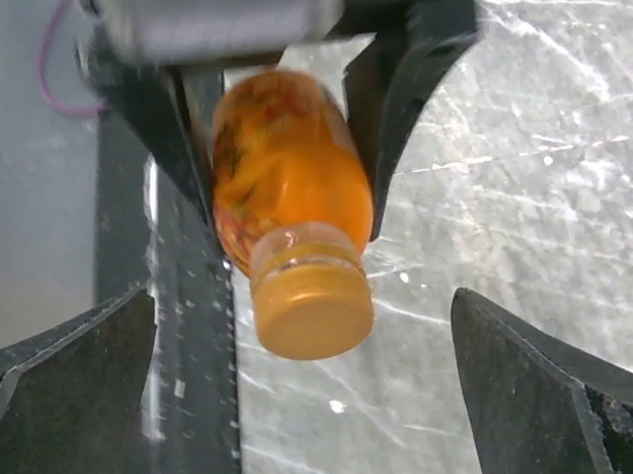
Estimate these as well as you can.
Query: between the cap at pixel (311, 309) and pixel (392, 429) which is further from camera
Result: pixel (392, 429)
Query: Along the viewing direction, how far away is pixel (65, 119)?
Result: approximately 49 centimetres
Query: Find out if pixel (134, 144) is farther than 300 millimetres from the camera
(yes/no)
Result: yes
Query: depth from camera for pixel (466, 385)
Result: approximately 13 centimetres
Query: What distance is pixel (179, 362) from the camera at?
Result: approximately 41 centimetres
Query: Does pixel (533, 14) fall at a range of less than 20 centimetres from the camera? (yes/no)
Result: no
